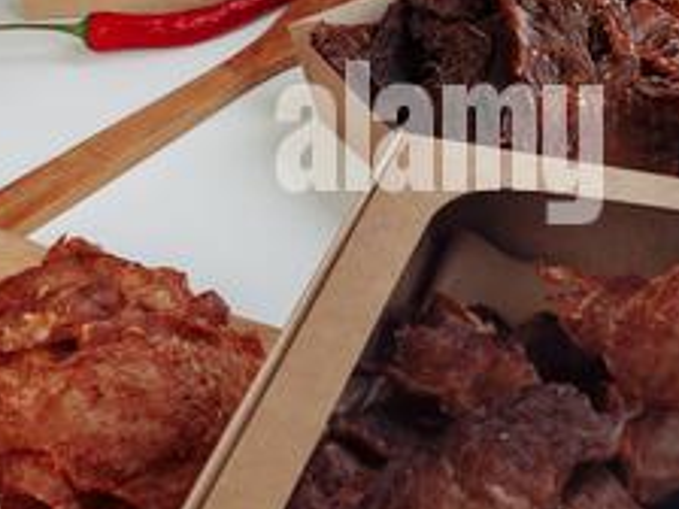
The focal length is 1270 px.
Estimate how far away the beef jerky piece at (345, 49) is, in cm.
40.3
